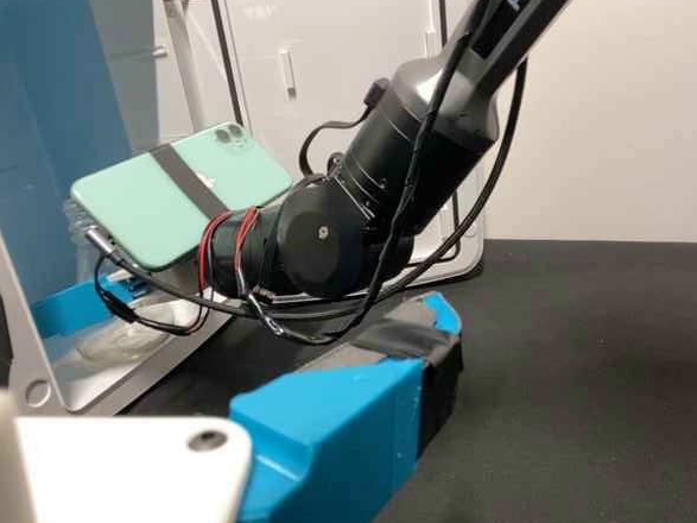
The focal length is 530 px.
3D distance between the spot at <203, 10> and the spot at <606, 414>: 0.462 m
3D distance between the spot at <678, 445> and the spot at <601, 125>: 0.402 m
3D distance between the spot at <575, 235> and the spot at <103, 403>: 0.545 m
